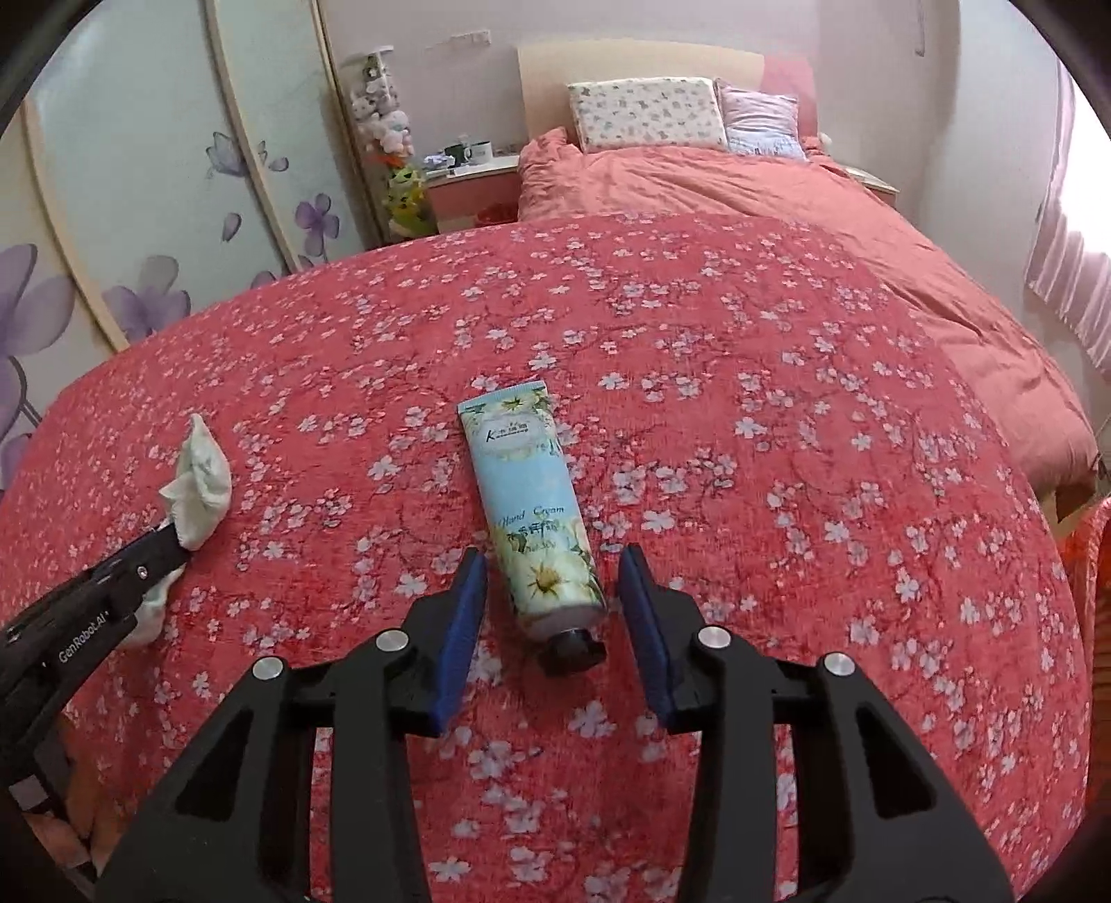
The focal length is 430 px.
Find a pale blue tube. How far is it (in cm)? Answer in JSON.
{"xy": [536, 518], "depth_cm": 11.9}
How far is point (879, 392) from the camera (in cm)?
16.2
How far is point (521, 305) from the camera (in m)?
0.22
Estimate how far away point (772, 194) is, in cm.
108.1
